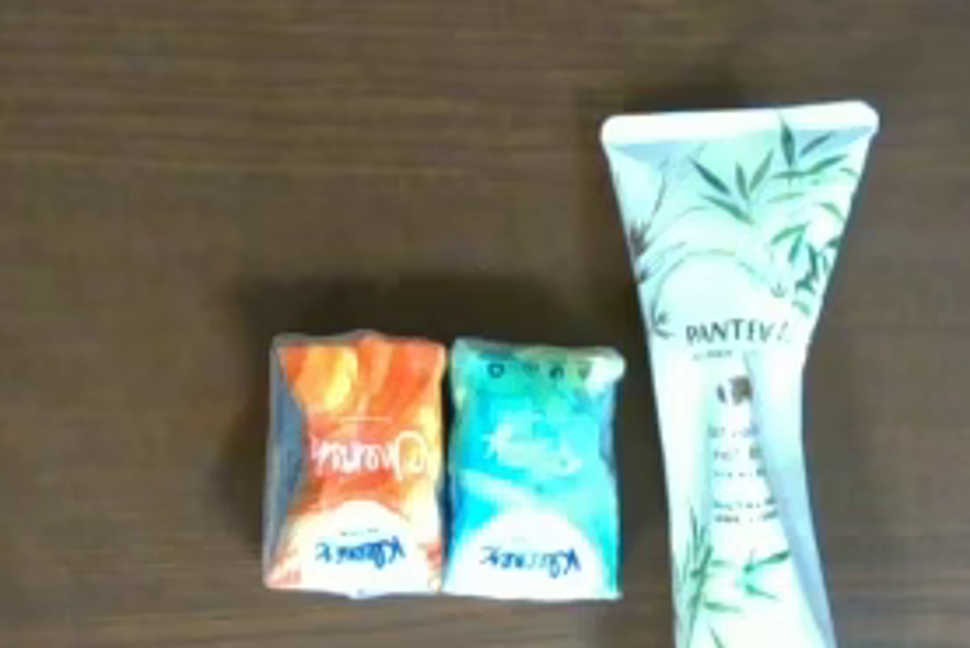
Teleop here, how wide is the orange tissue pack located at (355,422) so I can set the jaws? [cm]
About 5.1 cm

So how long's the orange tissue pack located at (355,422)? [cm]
About 7.5 cm

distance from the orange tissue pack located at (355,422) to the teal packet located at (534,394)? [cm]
About 5.2 cm

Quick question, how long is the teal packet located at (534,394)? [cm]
About 7.2 cm

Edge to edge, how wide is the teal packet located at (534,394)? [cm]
About 4.7 cm

